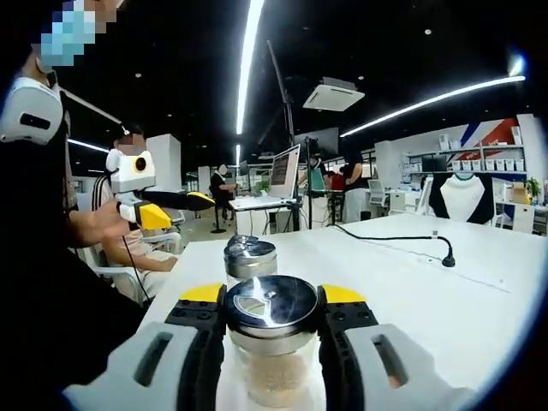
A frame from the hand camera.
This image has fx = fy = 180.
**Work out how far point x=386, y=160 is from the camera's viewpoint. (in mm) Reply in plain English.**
Somewhere near 5001 mm.

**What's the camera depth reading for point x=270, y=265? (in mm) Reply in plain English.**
About 168 mm from the camera.

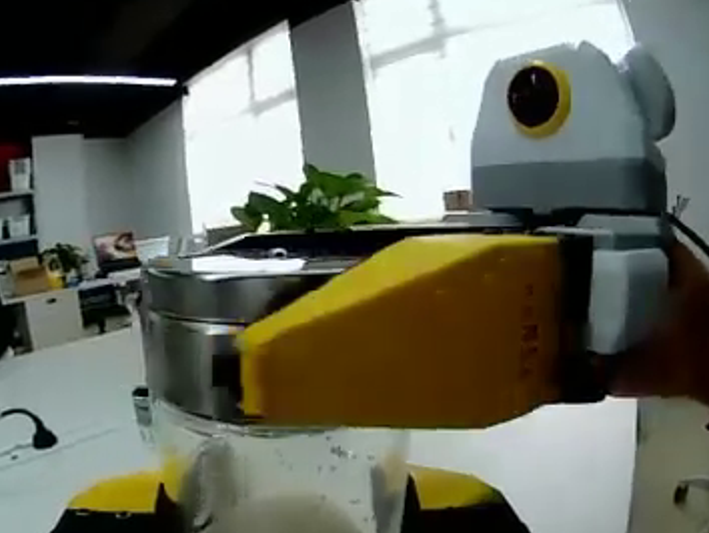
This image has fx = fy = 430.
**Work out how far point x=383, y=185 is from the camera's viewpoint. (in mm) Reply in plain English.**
Somewhere near 2752 mm.

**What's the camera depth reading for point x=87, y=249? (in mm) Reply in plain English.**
About 4334 mm from the camera.

